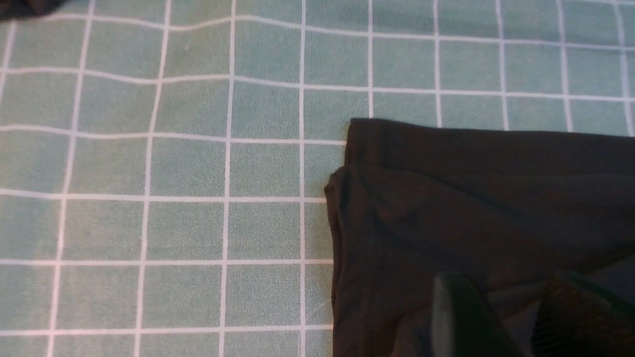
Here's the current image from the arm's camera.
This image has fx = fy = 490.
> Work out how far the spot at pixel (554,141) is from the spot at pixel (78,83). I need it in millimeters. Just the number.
316
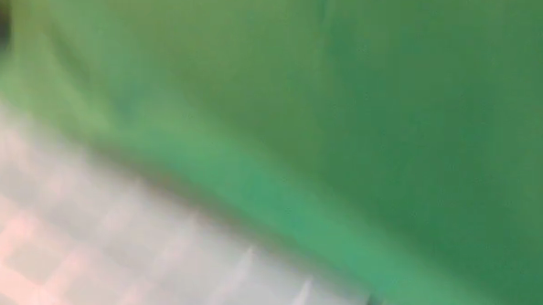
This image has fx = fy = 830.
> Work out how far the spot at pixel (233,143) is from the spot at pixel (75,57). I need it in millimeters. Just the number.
160
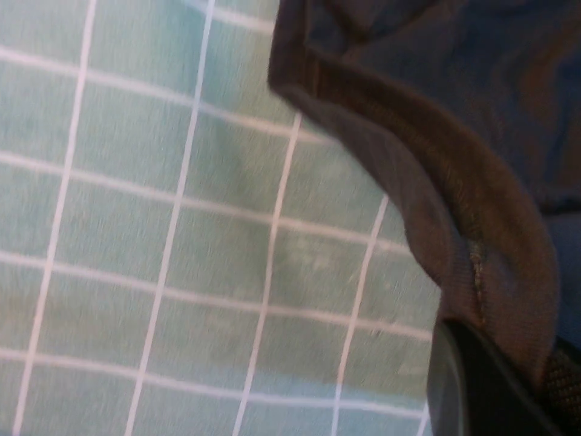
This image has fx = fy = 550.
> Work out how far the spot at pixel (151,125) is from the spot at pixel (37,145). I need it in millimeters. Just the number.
47
